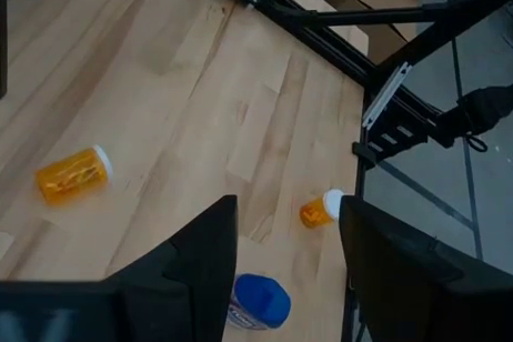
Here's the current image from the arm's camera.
If the photo is flipped horizontally, on which side of the orange bottle located at x=80, y=173 would the blue bottle located at x=260, y=302 appear: right or left? Answer in JSON.
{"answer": "left"}
Suppose the orange bottle located at x=80, y=173 stays put and the blue bottle located at x=260, y=302 is blown away from it. Would the blue bottle located at x=260, y=302 drift to the right in the photo? Answer in JSON.
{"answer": "yes"}
